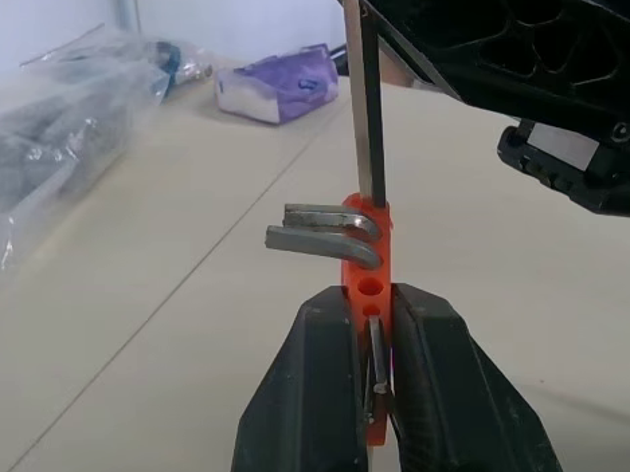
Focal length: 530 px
- Say the depth of the surface at 36,128. Round it. Write numbers in words.
- Forty-two centimetres
- What is the depth value of the surface at 594,189? Round it. Write numbers in words.
- Eleven centimetres
- hey which is further back, the surface at 104,70 or the surface at 351,401
- The surface at 104,70
- How far back from the lens is the surface at 312,216? Round it. Write numbers in words.
- Ten centimetres
- Could you estimate how far the surface at 86,415 is from the camera? Round it. Write numbers in words.
- Twenty-six centimetres
- How far off is the surface at 391,315 from whoever took this picture? Round it. Write numbers in words.
- Nine centimetres
